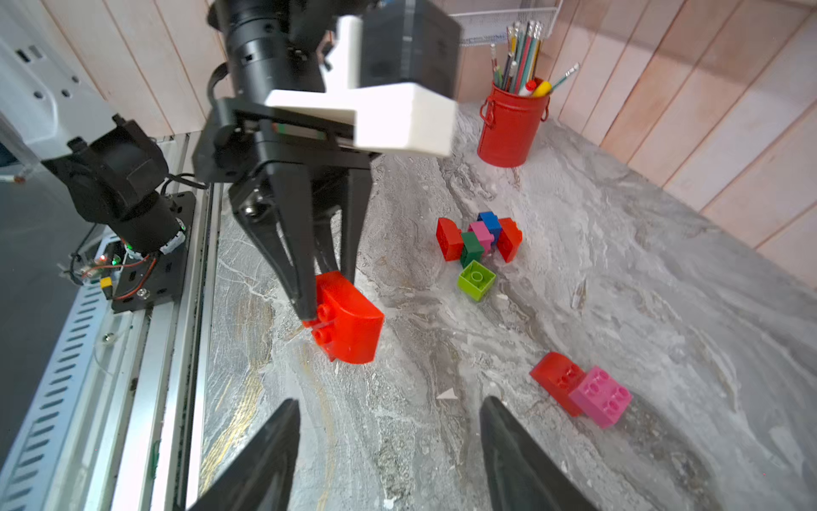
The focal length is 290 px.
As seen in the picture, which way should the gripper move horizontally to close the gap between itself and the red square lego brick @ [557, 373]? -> Right.
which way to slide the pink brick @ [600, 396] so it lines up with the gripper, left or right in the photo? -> Left.
